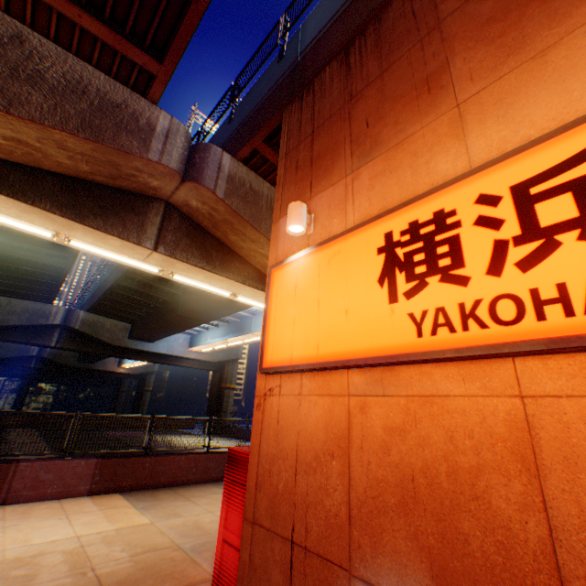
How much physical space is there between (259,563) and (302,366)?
2.29 meters

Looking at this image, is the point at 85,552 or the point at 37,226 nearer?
the point at 85,552

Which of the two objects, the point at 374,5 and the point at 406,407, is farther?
the point at 374,5

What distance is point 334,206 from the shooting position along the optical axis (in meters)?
4.26

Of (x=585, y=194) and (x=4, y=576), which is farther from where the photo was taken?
(x=4, y=576)

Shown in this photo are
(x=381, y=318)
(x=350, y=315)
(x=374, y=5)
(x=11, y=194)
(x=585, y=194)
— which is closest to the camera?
(x=585, y=194)

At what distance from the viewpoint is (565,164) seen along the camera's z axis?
2.14 meters

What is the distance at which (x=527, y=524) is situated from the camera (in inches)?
74.1

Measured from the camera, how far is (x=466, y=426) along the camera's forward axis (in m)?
2.28

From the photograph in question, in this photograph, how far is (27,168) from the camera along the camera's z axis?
608cm

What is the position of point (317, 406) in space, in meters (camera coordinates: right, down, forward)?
(0.28, 1.33, 3.42)

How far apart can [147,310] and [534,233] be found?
81.0 ft

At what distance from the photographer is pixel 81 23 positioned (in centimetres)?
543

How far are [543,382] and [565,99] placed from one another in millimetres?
2334

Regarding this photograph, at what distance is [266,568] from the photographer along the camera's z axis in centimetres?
327

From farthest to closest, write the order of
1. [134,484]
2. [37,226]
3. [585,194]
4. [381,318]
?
[134,484] > [37,226] > [381,318] > [585,194]

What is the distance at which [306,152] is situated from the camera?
5.31 meters

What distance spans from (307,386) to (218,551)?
287cm

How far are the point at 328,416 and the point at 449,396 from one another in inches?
52.5

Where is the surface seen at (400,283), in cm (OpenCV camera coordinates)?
(105, -9, 286)

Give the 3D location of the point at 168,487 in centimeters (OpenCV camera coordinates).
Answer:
(-415, 651, 980)

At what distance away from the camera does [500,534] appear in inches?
77.2

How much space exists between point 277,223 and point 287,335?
232 cm
